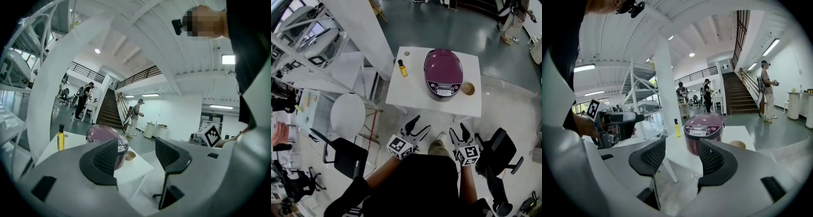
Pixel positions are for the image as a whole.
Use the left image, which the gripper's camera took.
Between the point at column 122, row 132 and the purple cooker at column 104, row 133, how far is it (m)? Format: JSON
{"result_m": 2.55}

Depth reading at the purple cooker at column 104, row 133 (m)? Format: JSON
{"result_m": 0.36}

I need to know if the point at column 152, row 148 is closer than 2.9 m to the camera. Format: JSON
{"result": true}

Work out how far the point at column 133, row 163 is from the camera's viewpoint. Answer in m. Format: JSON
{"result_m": 0.44}

